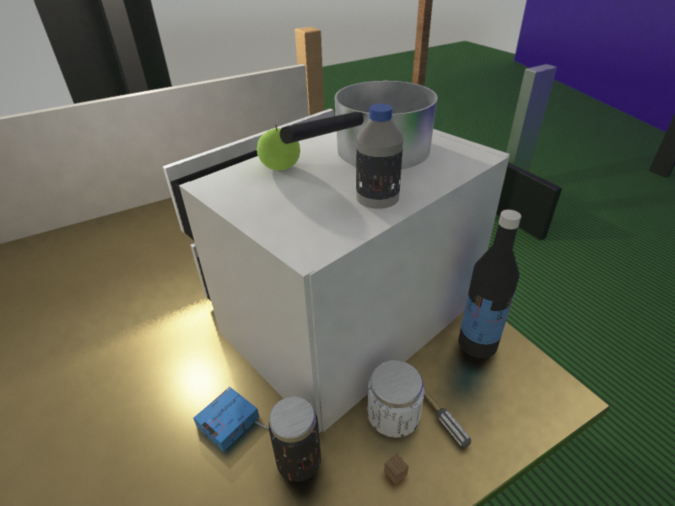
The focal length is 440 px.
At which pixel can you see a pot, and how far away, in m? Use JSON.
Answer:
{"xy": [361, 100], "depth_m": 0.809}

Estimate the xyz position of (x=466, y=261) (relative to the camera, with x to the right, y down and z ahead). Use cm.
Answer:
(24.2, 1.5, 82.8)

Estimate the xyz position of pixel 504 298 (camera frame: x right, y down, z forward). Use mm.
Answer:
(283, 77, 747)

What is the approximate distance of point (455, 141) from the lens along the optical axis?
81.1 cm

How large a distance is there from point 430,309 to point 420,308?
0.143 ft

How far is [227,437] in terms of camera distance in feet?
2.295

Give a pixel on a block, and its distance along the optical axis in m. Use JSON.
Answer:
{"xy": [396, 468], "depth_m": 0.654}

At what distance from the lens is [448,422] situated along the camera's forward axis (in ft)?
2.357

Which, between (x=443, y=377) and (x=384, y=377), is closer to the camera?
(x=384, y=377)

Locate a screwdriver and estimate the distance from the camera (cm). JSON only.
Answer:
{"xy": [450, 422], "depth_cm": 71.7}

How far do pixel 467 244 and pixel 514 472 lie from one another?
1.228 feet

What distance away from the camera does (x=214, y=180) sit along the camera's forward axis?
713 millimetres

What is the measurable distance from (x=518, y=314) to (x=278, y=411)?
1652mm

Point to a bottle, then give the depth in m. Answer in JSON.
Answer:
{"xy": [491, 292], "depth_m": 0.742}

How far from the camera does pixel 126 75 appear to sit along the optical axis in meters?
2.155

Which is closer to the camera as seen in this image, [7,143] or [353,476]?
[353,476]

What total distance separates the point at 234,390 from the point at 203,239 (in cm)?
27.0

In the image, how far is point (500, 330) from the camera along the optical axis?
80.4 centimetres

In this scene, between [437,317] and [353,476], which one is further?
[437,317]

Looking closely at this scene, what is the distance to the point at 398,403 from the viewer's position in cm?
66.3

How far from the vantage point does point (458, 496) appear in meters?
0.645
